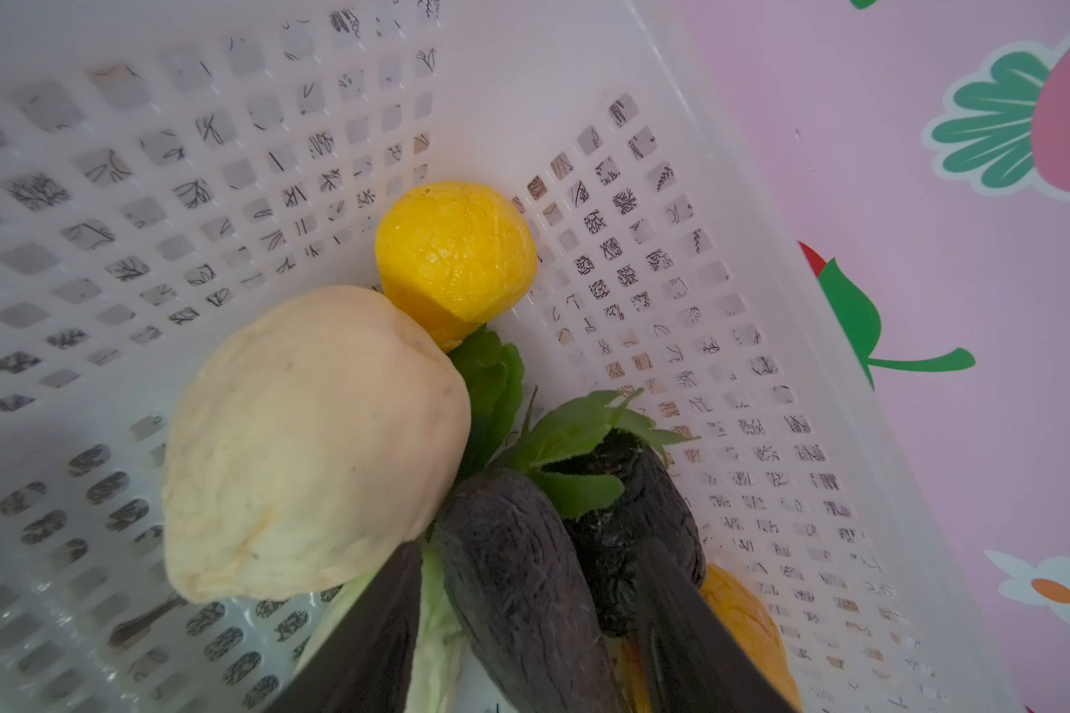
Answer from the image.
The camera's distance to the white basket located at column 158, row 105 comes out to 7.8 cm.
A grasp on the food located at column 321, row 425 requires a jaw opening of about 7.4 cm.
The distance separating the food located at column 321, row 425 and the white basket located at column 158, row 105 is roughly 6.6 cm.
